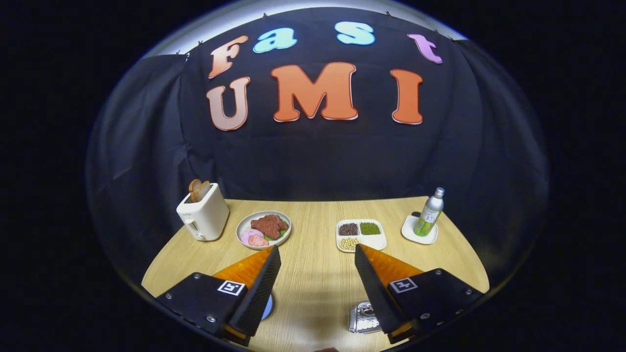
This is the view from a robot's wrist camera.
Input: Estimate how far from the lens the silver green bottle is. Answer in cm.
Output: 36.8 centimetres.
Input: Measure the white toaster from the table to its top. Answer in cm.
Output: 18.4 centimetres.
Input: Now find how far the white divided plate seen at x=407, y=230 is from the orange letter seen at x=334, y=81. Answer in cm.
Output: 70.5 centimetres.
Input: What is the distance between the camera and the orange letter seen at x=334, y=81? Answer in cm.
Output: 53.0 centimetres.
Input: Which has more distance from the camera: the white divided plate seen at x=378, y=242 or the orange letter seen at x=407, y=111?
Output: The orange letter.
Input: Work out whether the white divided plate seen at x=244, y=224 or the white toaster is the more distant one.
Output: The white divided plate.
